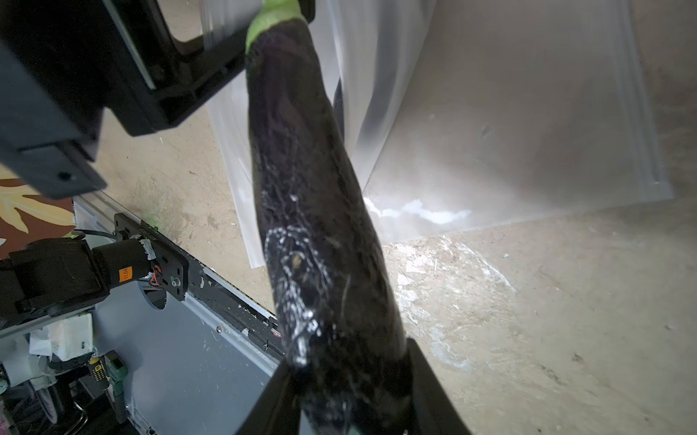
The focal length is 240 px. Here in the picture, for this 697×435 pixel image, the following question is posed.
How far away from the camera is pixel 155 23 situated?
8.2 cm

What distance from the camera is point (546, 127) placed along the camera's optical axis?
0.508 ft

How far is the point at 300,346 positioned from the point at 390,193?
0.534 ft

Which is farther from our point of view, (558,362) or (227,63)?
(558,362)

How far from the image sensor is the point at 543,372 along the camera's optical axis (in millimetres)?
184

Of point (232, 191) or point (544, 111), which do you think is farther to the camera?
point (232, 191)

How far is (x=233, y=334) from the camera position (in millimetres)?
355

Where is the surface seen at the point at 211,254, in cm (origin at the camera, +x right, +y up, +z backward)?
(-19.0, -5.0, -34.4)

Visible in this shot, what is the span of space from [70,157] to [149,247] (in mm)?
407

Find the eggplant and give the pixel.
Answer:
[309,188]

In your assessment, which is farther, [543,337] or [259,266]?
[259,266]

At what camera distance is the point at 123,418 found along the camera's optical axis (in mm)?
644

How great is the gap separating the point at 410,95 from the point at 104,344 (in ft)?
2.853

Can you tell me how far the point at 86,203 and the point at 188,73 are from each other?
2.052 ft

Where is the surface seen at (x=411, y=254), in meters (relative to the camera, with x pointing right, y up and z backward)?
(0.056, -0.030, -0.212)

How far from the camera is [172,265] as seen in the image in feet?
1.239

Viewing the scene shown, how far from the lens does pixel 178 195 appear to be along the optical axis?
353 millimetres

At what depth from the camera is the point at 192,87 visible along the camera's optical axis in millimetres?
95
